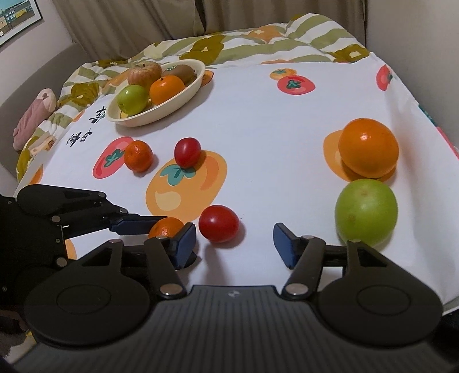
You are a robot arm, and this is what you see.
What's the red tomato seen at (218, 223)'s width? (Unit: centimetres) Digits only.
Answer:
3.3
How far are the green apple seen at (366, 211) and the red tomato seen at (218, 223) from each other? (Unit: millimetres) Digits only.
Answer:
110
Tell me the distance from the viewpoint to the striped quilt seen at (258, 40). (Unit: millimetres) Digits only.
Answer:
833
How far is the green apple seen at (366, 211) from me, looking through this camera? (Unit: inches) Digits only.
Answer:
4.8
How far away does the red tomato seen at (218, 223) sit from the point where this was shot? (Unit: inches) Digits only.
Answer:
6.5
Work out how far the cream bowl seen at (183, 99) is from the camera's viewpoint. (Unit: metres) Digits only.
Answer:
0.301
